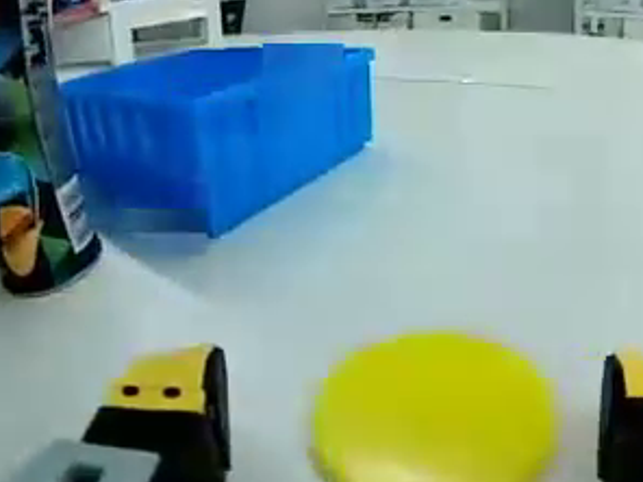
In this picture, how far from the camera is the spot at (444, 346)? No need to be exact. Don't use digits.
fourteen centimetres

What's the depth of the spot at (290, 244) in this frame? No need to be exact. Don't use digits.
twenty-three centimetres

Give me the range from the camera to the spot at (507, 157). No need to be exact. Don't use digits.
twenty-nine centimetres

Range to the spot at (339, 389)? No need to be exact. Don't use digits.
thirteen centimetres

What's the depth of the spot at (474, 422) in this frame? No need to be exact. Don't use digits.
eleven centimetres

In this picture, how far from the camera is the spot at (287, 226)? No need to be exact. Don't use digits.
twenty-five centimetres

